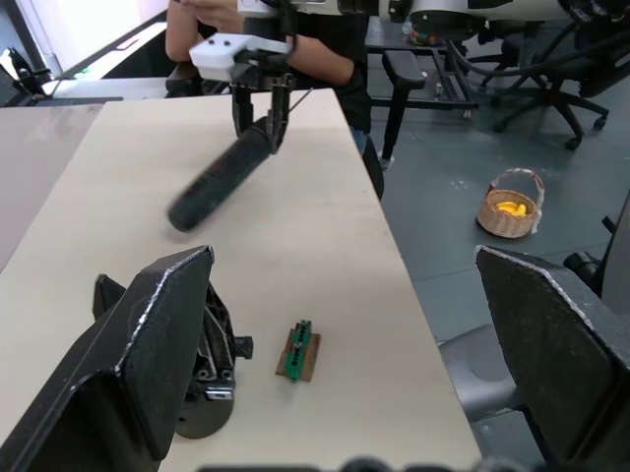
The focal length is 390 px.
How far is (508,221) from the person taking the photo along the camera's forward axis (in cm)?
125.9

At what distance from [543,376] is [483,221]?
1.375m

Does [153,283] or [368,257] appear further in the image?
[368,257]

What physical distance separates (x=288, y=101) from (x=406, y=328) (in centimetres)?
24.9

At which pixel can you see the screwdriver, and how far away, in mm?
(221, 180), 393 mm

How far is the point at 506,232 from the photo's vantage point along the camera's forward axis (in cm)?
128.8

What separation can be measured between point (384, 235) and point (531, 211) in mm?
1118

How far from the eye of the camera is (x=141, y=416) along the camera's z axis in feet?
0.199

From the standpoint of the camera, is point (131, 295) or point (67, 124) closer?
point (131, 295)

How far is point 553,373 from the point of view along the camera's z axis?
0.071 metres

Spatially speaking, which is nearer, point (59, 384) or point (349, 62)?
point (59, 384)

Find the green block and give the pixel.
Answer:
(298, 352)

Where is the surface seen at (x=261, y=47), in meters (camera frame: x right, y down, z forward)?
(-0.052, -0.173, 0.352)

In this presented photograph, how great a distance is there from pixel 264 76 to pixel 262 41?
0.030m

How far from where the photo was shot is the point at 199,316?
0.092 m

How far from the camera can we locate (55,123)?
0.614 metres

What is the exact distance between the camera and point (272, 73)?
36.7cm

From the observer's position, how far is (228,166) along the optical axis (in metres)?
0.395

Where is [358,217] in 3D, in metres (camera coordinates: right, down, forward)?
(0.045, -0.018, 0.418)
